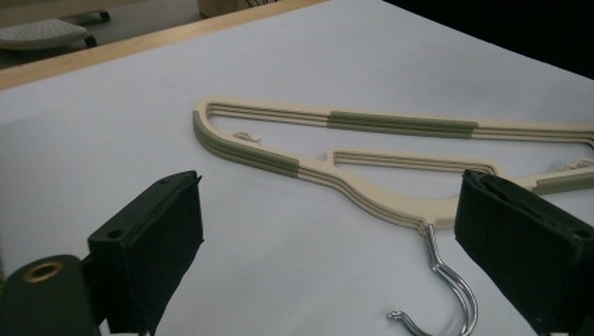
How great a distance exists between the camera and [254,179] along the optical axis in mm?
261

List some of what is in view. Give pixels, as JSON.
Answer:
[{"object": "hanger", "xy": [363, 189]}]

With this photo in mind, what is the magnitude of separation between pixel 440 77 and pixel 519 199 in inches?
14.43

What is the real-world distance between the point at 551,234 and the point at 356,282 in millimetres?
155

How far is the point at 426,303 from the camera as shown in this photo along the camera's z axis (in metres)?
0.196

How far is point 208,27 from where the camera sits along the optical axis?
19.98 inches

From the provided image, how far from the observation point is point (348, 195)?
25.1 cm

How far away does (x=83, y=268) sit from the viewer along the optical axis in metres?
0.062

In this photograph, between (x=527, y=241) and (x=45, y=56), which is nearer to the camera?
(x=527, y=241)

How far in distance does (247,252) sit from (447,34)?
47.5cm

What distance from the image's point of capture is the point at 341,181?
0.254 meters

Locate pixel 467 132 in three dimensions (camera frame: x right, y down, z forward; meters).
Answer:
(0.176, -0.037, 0.313)

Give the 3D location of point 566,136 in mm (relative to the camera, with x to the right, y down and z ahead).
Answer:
(281, -33, 315)

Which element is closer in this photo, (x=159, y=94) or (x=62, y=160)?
(x=62, y=160)

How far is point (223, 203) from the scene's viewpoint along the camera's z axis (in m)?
0.242

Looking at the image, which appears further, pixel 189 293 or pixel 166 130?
pixel 166 130

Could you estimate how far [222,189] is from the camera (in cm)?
25.1

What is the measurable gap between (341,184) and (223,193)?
0.097 m
